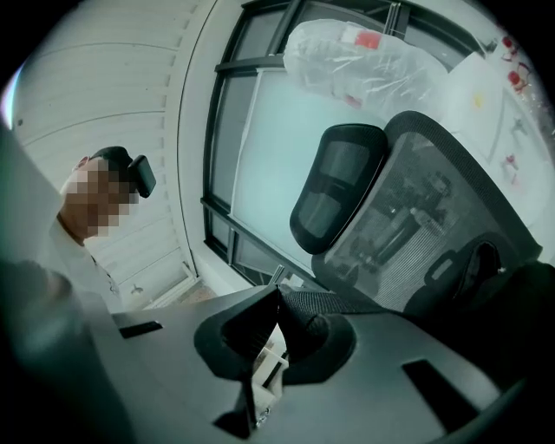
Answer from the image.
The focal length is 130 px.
Give me the depth of the surface at (192, 155). (Unit: meters) Tell me briefly.
1.30 metres, roughly.
How far does the surface at (267, 175) lie from the point of view of this shot? (Unit: meters) Answer in a sentence.
I'd estimate 1.16 metres.
does the surface at (183, 290) sit closer to the lens than the surface at (398, 214) does
Yes or no?
no
Quick one: depth of the surface at (213, 181)? (Unit: meters) Tell me briefly.
Looks like 1.71 metres.
nearer the camera? the surface at (167, 285) or the surface at (227, 125)
Tell me briefly.
The surface at (227, 125), I think.
